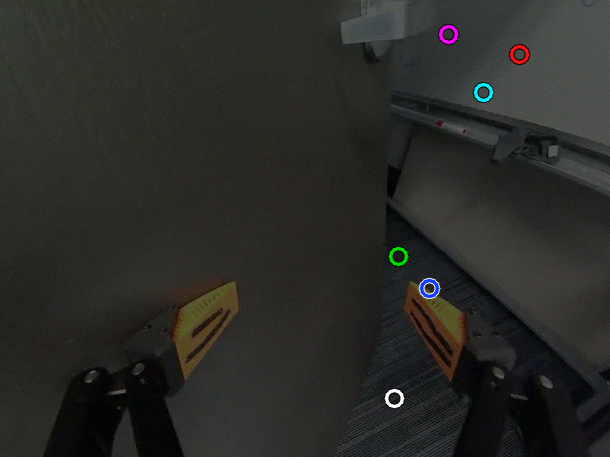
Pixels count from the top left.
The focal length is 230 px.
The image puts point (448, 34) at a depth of 71.6 centimeters.
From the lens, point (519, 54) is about 55.7 centimeters away.
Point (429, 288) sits 106.0 centimeters from the camera.
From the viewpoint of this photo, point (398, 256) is 123.1 centimeters away.
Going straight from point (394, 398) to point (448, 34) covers 123.3 centimeters.
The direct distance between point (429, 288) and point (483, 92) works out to 80.2 centimeters.
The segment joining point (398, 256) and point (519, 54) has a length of 90.4 centimeters.
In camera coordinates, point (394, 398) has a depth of 77.6 centimeters.
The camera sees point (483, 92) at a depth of 67.9 centimeters.
